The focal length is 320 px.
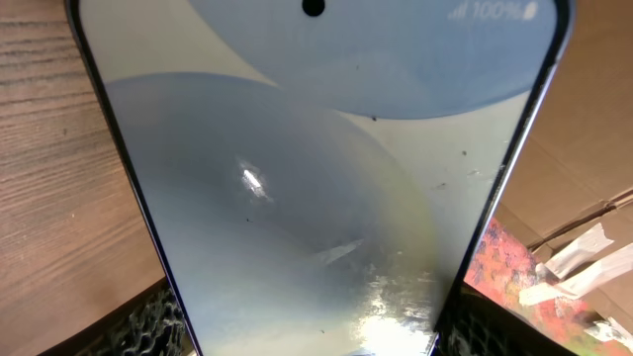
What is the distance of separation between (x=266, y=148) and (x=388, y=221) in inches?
1.17

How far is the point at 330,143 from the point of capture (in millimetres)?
61

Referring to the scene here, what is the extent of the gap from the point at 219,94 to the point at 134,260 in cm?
27.4

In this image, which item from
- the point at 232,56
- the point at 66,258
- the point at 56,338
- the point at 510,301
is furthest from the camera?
the point at 510,301

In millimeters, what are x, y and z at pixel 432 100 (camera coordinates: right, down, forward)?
(20, -14, 56)

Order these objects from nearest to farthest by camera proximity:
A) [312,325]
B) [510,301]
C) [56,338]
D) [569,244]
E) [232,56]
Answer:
[232,56], [312,325], [56,338], [569,244], [510,301]

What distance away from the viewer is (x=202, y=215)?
7.0 cm

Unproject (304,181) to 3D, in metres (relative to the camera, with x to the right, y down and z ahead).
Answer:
(-0.003, 0.001, 0.065)

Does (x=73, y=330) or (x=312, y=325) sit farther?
(x=73, y=330)

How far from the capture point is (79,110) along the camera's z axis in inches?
5.28

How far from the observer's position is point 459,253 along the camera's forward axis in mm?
72

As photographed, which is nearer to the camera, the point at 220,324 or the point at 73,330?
the point at 220,324

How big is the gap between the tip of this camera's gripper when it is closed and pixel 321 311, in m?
0.012

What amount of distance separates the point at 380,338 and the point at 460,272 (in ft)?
0.102

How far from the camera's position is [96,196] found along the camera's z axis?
181 millimetres

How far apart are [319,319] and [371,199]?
0.040 meters

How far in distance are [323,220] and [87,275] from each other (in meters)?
0.251

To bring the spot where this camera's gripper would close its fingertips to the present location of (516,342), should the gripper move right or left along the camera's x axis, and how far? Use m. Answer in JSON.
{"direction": "right", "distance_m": 0.039}

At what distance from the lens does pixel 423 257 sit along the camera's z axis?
7.3 cm

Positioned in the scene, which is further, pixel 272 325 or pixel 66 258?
pixel 66 258

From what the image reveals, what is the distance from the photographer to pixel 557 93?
67.4cm

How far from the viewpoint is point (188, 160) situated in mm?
64

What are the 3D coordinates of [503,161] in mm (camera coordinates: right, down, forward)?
(36, -3, 62)

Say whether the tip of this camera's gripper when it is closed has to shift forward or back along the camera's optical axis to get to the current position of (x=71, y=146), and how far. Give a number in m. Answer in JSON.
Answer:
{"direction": "forward", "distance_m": 0.050}

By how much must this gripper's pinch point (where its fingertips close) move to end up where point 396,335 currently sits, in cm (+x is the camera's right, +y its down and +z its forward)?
(2.3, 1.0, -0.7)

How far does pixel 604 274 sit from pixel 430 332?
3.116 ft

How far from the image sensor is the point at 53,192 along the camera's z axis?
0.158m
